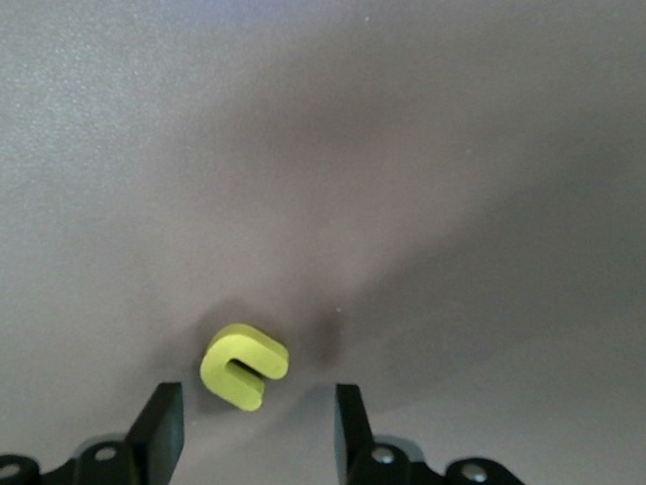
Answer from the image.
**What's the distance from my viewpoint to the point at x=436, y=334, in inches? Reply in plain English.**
The point at x=436, y=334 lies at roughly 6.5 in from the camera.

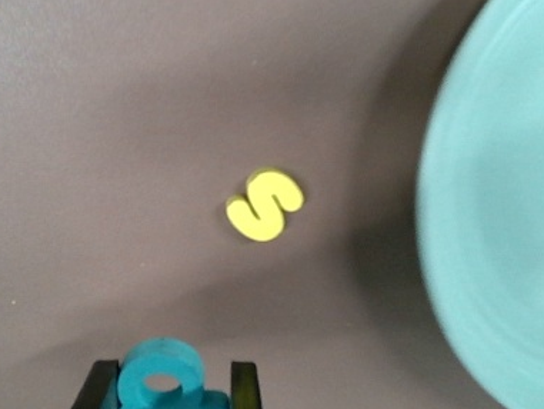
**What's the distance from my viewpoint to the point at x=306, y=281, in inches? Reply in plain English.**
The point at x=306, y=281 lies at roughly 8.1 in from the camera.

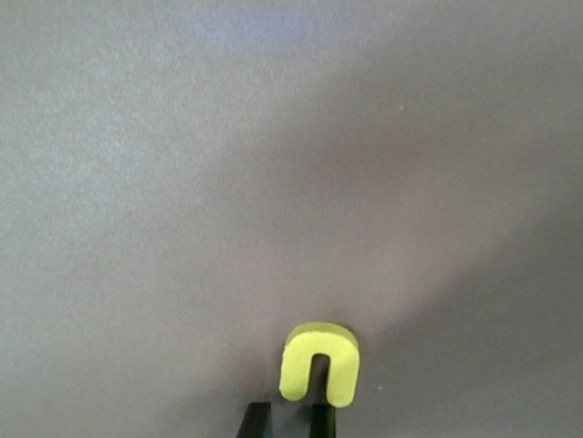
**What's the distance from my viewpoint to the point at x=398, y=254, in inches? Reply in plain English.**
The point at x=398, y=254 lies at roughly 5.8 in from the camera.

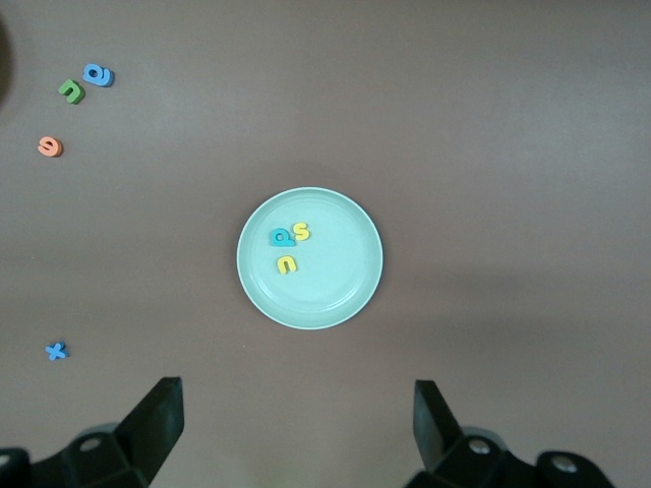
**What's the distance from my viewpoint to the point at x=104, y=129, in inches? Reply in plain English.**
The point at x=104, y=129 lies at roughly 20.8 in from the camera.

